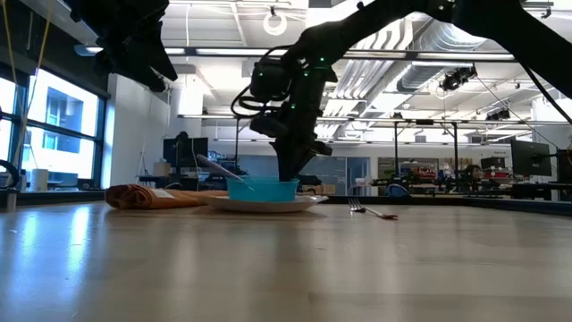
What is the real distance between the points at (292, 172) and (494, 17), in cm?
37.7
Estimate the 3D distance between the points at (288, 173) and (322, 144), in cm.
9.6
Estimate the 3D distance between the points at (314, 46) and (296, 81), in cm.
6.4
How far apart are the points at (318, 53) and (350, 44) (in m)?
0.070
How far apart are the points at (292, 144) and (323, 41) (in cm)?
18.1
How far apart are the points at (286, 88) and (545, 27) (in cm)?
38.4
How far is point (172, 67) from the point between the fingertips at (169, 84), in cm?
3.3
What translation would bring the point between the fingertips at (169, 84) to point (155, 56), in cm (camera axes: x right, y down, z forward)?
-0.2, -2.8, -4.5
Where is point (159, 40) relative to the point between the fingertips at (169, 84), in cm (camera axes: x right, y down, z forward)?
0.3, -5.1, -4.2
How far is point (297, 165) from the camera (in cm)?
51.6
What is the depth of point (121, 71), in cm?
44.2
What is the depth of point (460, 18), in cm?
46.4
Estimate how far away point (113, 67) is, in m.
0.437
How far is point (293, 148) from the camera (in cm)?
49.0
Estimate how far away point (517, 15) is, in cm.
41.5
